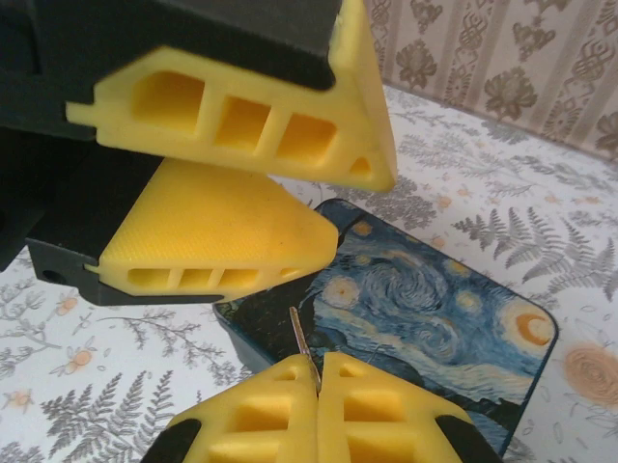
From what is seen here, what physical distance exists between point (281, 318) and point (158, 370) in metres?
0.123

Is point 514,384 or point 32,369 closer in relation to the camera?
point 514,384

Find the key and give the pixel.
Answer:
(302,339)

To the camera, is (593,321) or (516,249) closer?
(593,321)

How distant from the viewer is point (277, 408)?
7.1cm

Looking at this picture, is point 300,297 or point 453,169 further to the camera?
point 453,169

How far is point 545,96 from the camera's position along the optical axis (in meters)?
0.469

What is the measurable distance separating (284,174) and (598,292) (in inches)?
13.82

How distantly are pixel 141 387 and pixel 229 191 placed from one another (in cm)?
22.9

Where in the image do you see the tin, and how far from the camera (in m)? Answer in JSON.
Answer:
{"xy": [435, 318], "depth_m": 0.219}

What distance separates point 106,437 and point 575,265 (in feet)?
1.303

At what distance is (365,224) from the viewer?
0.271 m

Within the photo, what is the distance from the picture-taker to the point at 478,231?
0.363 metres

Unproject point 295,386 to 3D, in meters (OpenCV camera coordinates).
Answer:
(-0.003, 0.031, 0.074)

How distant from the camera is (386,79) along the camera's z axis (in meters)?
0.609

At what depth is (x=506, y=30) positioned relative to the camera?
45.6cm

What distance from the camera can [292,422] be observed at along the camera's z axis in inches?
2.47

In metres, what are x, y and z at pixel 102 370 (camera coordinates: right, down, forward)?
(-0.157, 0.105, 0.280)

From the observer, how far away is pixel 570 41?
16.54 inches
